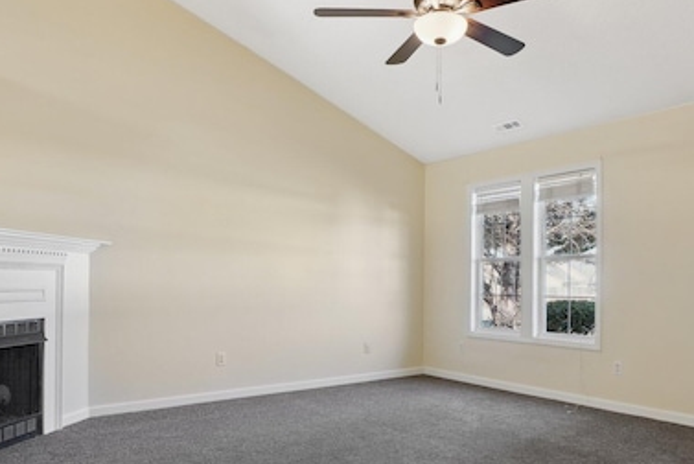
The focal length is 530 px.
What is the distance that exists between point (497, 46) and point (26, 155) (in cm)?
347

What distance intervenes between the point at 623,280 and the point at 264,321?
3.31m

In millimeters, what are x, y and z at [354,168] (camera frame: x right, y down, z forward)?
(102, -679, 5897)

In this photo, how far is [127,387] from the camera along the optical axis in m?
4.45

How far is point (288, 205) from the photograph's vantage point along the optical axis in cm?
541

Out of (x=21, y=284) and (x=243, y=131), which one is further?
(x=243, y=131)

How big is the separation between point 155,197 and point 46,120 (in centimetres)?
94

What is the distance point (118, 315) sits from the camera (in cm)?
445

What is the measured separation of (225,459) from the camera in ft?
10.7

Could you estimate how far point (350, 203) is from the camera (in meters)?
5.84

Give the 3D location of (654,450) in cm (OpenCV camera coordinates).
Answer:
(204, 145, 328)

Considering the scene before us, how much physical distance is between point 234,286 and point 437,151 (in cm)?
275

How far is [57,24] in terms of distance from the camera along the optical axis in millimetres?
4407

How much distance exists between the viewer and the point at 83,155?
4428 millimetres

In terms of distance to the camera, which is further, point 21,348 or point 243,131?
point 243,131

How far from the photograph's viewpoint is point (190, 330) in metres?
4.78

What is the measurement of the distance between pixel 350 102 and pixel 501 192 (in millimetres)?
1858

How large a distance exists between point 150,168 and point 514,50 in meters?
3.17

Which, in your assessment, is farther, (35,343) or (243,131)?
(243,131)

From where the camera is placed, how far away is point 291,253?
17.7 feet

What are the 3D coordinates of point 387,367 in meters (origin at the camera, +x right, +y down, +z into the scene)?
(0.48, 1.56, 5.98)
